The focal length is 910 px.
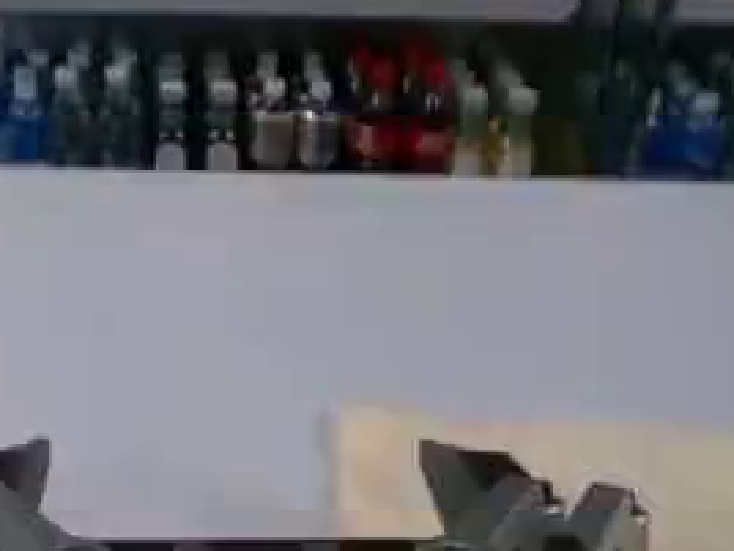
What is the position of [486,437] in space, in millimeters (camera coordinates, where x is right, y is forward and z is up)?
(42, 357, -60)

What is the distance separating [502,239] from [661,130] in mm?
991

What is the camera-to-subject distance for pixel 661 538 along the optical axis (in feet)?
1.067

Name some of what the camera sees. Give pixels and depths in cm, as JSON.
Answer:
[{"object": "garment", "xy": [732, 541], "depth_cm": 33.0}]

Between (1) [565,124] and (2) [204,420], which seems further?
(1) [565,124]

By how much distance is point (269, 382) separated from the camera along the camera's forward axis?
366mm

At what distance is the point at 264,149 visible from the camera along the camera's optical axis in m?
1.313

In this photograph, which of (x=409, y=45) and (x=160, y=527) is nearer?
(x=160, y=527)

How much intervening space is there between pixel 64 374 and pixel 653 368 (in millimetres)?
245

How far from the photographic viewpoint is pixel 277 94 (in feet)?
4.205

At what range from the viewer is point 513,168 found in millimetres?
1394

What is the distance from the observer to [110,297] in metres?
0.403

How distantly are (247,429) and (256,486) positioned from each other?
30 millimetres

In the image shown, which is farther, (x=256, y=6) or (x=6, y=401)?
(x=256, y=6)

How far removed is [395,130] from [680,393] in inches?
38.52

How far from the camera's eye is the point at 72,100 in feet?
3.986

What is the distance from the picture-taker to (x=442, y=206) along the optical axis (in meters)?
0.523

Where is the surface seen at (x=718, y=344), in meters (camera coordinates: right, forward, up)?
(0.149, 0.434, -0.029)
